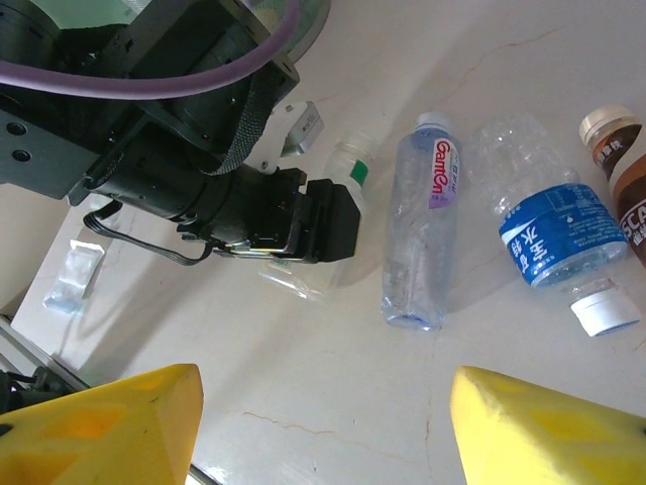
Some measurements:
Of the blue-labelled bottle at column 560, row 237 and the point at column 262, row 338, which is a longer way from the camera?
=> The point at column 262, row 338
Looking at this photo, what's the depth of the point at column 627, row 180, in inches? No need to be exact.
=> 10 inches
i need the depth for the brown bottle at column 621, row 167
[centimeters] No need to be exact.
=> 26 centimeters
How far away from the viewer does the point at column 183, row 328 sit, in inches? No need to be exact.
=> 18 inches
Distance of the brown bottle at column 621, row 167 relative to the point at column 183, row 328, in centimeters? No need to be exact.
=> 43 centimeters
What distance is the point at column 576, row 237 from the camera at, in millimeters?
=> 236 millimeters
